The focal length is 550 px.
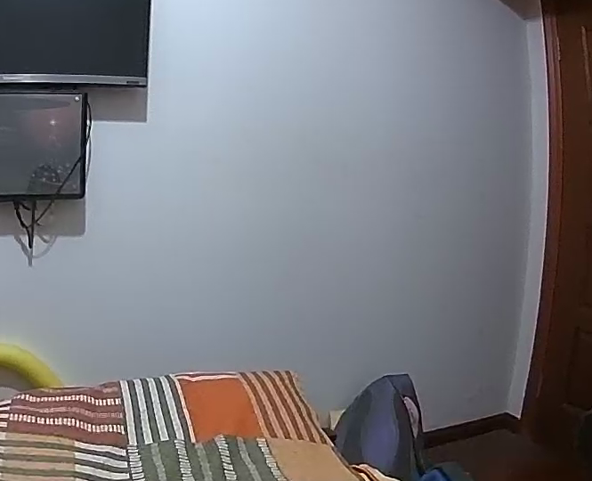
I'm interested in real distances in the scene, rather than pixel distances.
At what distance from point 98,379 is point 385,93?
1.344 metres

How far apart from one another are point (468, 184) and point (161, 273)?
4.106ft

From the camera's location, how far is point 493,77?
2.140 m

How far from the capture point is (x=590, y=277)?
2.001m

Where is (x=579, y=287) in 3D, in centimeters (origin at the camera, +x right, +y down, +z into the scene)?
(118.5, 15.3, 204.3)

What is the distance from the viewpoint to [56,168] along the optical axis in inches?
51.30

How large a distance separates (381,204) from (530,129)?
93.6 centimetres

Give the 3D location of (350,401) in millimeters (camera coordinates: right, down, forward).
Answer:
(207, 570, 1909)

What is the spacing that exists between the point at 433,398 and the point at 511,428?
53.1 centimetres

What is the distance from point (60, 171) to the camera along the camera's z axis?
1.310 m

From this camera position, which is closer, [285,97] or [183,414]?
[183,414]

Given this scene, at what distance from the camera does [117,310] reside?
1.487 metres

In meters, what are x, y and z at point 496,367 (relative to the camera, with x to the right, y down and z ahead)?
(0.912, 0.532, 2.288)

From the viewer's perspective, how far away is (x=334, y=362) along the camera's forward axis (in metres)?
1.855

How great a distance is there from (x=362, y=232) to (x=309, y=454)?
1145mm

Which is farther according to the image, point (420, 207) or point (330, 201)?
point (420, 207)

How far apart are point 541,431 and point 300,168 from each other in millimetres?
1554

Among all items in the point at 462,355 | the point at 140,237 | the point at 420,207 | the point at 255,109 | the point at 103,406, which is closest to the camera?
the point at 103,406

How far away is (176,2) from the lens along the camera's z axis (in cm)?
150.4

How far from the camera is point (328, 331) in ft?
6.004

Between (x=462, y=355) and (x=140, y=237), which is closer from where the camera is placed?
(x=140, y=237)

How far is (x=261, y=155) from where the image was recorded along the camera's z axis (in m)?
1.665

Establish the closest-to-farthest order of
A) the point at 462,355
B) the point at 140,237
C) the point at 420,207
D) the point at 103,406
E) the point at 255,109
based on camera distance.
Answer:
1. the point at 103,406
2. the point at 140,237
3. the point at 255,109
4. the point at 420,207
5. the point at 462,355
